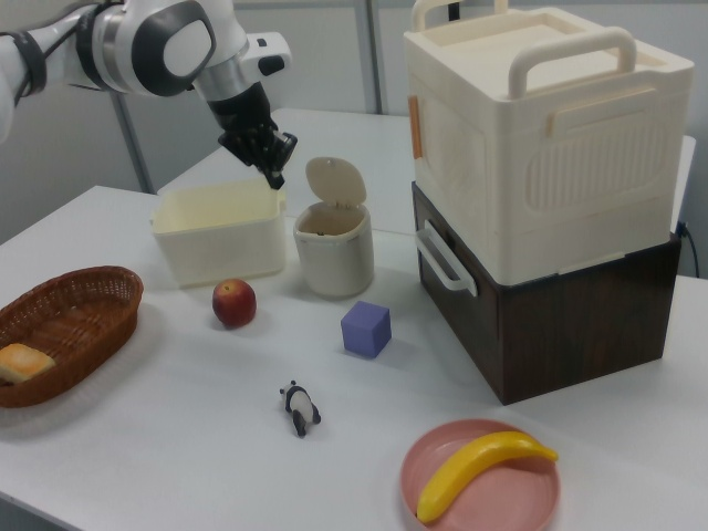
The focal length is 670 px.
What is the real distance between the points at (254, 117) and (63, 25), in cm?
24.3
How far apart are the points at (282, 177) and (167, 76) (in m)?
0.284
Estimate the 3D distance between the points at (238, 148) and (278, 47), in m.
0.178
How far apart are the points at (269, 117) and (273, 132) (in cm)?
2.1
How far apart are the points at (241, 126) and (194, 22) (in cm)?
17.0
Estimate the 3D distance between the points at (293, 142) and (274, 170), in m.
0.068
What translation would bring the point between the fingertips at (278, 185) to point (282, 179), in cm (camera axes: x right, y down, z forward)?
0.8, -0.7, -1.3
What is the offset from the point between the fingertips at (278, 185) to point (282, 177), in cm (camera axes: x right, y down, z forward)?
0.8, -0.9, -1.7
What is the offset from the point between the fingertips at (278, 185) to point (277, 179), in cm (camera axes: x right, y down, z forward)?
0.1, -0.5, -2.2
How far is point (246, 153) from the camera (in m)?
0.940
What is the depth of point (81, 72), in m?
0.760
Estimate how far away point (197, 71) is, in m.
0.754
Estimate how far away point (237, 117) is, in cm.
86.3
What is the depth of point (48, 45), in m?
0.729
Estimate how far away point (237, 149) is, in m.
0.957
